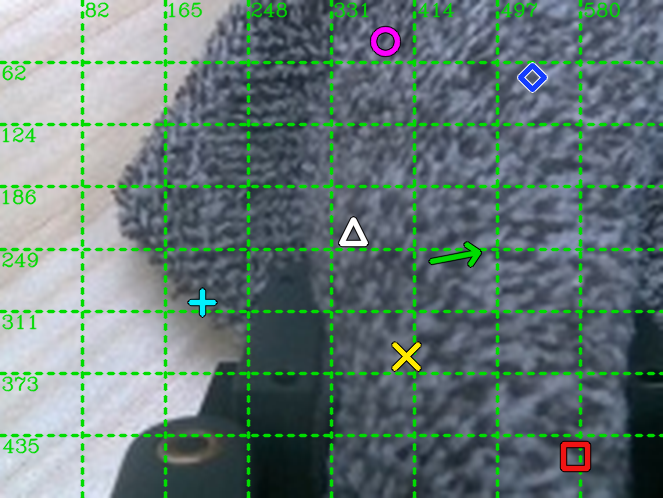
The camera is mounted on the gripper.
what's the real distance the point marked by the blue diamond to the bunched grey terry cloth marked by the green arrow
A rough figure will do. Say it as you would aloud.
two centimetres
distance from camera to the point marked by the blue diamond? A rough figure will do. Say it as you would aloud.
seven centimetres
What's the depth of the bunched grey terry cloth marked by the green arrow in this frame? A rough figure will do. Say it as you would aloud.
seven centimetres
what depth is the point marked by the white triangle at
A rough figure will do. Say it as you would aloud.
eight centimetres
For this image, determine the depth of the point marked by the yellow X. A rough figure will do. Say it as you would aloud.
seven centimetres
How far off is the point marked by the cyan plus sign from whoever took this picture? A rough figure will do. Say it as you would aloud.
eleven centimetres
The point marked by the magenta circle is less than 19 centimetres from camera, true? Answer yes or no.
yes
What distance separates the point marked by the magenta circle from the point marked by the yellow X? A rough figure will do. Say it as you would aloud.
four centimetres
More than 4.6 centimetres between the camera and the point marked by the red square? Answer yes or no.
yes
